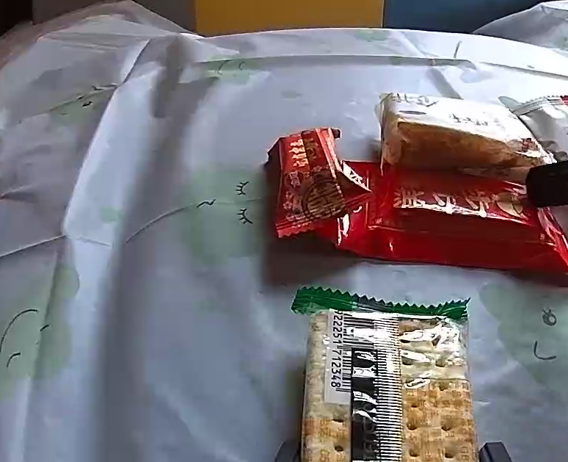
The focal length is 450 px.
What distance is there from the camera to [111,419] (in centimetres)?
13.3

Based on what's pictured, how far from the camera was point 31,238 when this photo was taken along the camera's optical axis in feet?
0.671

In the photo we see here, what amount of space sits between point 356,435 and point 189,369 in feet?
0.213

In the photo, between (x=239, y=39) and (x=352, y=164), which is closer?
(x=352, y=164)

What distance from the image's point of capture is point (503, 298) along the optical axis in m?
0.157

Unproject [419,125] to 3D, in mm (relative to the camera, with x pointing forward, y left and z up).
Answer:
(186, -55, 47)

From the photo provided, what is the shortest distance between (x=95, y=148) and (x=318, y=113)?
13.5 centimetres

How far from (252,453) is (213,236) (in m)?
0.095

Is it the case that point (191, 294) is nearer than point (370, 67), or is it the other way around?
point (191, 294)

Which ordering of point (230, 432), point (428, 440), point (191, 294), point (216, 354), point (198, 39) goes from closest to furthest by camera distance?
point (428, 440) < point (230, 432) < point (216, 354) < point (191, 294) < point (198, 39)

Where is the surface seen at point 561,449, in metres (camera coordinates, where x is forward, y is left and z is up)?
(0.109, -0.085, -0.066)

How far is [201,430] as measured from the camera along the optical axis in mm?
126

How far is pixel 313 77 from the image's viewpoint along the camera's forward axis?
1.010ft

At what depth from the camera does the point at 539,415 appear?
119 mm

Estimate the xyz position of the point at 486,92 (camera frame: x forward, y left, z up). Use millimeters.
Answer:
(300, -141, 109)

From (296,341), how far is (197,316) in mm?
38

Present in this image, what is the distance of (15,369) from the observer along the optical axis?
0.150 m

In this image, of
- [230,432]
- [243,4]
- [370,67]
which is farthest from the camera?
[243,4]

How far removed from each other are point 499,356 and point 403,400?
0.179 feet

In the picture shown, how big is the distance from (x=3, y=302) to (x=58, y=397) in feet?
0.209

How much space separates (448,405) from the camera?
0.102 meters

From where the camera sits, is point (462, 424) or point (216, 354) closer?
point (462, 424)

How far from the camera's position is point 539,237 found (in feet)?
0.537
